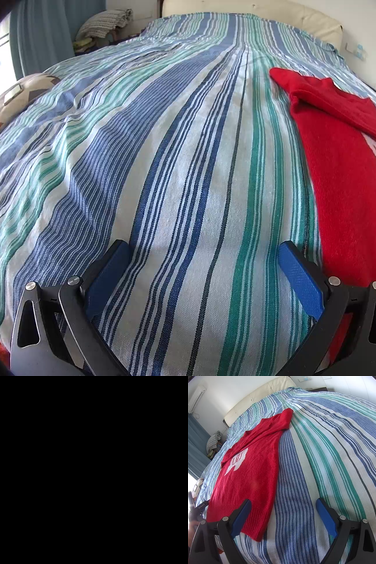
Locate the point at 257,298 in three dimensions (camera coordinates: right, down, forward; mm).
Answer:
(32, 53, 68)

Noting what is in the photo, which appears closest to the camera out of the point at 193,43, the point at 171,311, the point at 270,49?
the point at 171,311

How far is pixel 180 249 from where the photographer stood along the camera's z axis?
0.278 feet

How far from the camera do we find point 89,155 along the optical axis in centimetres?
12.7

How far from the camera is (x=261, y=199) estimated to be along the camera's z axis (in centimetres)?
10.0

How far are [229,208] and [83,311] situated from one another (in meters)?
0.088

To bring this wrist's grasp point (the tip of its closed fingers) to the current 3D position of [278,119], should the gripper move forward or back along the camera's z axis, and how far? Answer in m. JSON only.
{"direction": "forward", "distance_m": 0.023}

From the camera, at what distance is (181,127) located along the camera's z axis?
141 millimetres

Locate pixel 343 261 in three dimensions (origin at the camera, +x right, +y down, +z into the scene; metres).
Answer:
(0.093, 0.045, 0.069)

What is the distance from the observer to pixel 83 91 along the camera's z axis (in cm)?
23.7

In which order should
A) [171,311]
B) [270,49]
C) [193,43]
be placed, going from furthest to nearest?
[270,49] > [193,43] > [171,311]

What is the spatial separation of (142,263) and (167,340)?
0.136 ft

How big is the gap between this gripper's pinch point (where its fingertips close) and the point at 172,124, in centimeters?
9.4

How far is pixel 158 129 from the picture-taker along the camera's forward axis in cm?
14.2

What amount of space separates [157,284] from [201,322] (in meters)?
0.028

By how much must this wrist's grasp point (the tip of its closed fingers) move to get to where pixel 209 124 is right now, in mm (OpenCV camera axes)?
(7, -90, 14)

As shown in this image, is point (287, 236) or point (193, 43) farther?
point (193, 43)

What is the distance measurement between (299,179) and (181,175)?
8.3cm

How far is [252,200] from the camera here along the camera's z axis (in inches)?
3.92

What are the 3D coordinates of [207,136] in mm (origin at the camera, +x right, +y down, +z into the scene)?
(15, -40, 134)

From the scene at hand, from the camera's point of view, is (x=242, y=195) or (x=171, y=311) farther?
(x=242, y=195)

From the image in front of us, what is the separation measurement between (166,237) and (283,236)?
6.5 centimetres

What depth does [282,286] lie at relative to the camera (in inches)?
2.81

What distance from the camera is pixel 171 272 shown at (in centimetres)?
7.8

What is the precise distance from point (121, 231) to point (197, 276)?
4.7cm

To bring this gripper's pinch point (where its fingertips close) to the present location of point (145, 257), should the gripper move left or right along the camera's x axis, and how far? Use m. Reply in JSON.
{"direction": "left", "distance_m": 0.032}

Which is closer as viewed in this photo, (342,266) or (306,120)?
(342,266)
